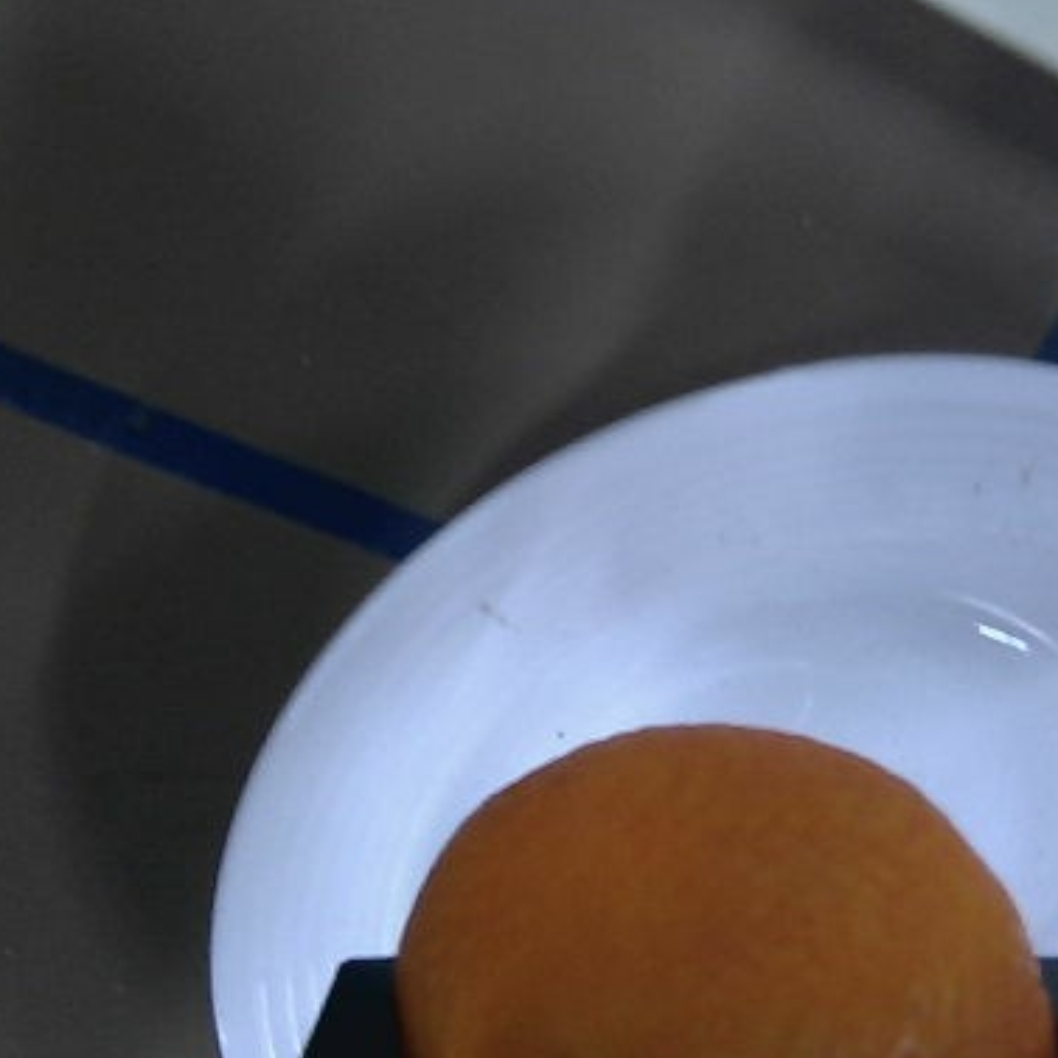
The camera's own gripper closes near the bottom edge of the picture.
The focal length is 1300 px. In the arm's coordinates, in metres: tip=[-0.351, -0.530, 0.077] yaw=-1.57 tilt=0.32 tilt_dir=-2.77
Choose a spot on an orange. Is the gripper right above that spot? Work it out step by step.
Orange: pixel (717, 983)
Where the gripper would land: (618, 727)
Offset right in the image: about -0.003 m
Offset up in the image: about 0.024 m, ignoring height (the point only appears below the landing spot because of the viewpoint)
Image right, in the arm's axes = (cos(yaw), sin(yaw)) = (cos(-1.57), sin(-1.57)) = (0.001, -1.000)
Image up, in the arm's axes = (-sin(yaw), cos(yaw)) = (1.000, 0.001)
Move = offset right * image right + offset up * image up = -0.003 * (0.001, -1.000) + 0.024 * (1.000, 0.001) = (0.024, 0.003) m
Target = tip + move = (-0.351, -0.530) + (0.024, 0.003) = (-0.327, -0.527) m
Length of the move = sqrt(0.024^2 + 0.003^2) = 0.024 m
Lined up (within 0.02 m)? 0.024 >= 0.02, so no
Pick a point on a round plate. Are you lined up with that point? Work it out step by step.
Round plate: pixel (1017, 579)
Where the gripper would land: (618, 727)
Offset right in the image: about 0.070 m
Offset up in the image: about 0.023 m
Image right, in the arm's axes = (cos(yaw), sin(yaw)) = (cos(-1.57), sin(-1.57)) = (0.001, -1.000)
Image up, in the arm's axes = (-sin(yaw), cos(yaw)) = (1.000, 0.001)
Move = offset right * image right + offset up * image up = 0.070 * (0.001, -1.000) + 0.023 * (1.000, 0.001) = (0.023, -0.070) m
Target = tip + move = (-0.351, -0.530) + (0.023, -0.070) = (-0.328, -0.600) m
Length of the move = sqrt(0.023^2 + (-0.070)^2) = 0.074 m
Lined up (within 0.02 m)? 0.074 >= 0.02, so no
